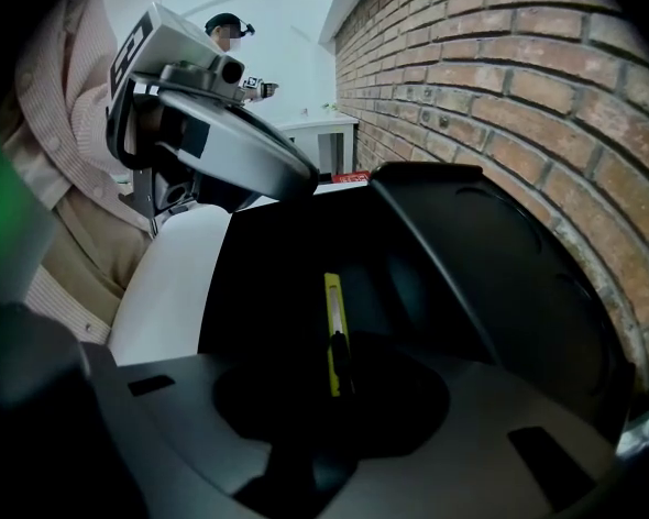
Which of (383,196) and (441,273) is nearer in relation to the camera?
(441,273)

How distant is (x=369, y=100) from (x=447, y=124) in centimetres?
56.6

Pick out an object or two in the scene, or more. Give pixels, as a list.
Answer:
- slim yellow utility knife (331, 328)

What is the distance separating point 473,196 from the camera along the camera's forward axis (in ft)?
0.35

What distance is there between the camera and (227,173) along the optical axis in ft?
0.25

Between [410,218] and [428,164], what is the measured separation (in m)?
0.07

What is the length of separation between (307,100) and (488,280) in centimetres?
178.8

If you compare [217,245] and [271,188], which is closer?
[271,188]

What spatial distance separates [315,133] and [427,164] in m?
0.95

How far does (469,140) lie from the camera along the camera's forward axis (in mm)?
208

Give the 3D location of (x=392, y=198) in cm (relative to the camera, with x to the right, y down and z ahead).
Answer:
(4.9, -4.4, 10.9)

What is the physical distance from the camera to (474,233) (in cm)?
8.3

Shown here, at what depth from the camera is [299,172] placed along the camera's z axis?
0.08 m

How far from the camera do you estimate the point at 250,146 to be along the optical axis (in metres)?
0.07

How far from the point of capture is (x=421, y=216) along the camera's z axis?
9.6 centimetres

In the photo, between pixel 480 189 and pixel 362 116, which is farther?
pixel 362 116

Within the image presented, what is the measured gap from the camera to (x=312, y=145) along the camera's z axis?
1005 millimetres

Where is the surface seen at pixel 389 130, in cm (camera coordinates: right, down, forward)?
(23.7, -48.0, 48.8)
